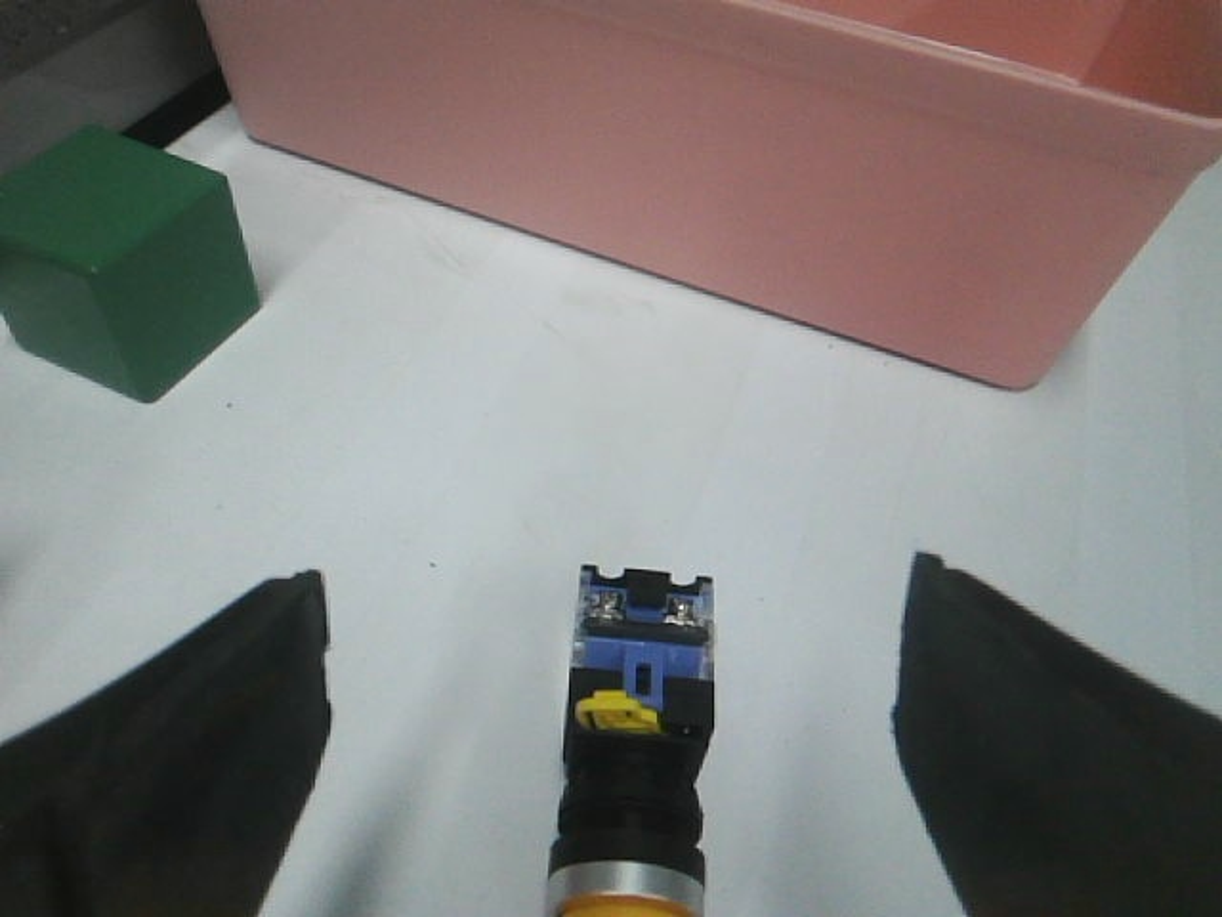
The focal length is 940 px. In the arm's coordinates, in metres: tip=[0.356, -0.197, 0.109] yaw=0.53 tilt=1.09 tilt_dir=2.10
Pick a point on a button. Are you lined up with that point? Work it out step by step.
Button: at (634, 747)
Where the gripper would land if it went straight down: (589, 867)
Gap right in the image ≈ 0.008 m
Gap up in the image ≈ 0.022 m
Image right, in the arm's axes = (cos(yaw), sin(yaw)) = (cos(0.53), sin(0.53)) = (0.863, 0.506)
Image up, in the arm's axes = (-sin(yaw), cos(yaw)) = (-0.506, 0.863)
Move = gap right × image right + gap up × image up = 0.008 × (0.863, 0.506) + 0.022 × (-0.506, 0.863) = (-0.004, 0.023) m
Target = tip + move = (0.356, -0.197) + (-0.004, 0.023) = (0.352, -0.174) m
Distance to move = √((-0.004)² + 0.023²) = 0.023 m
Lined up (within 0.02 m)? 0.023 ≥ 0.02, so no
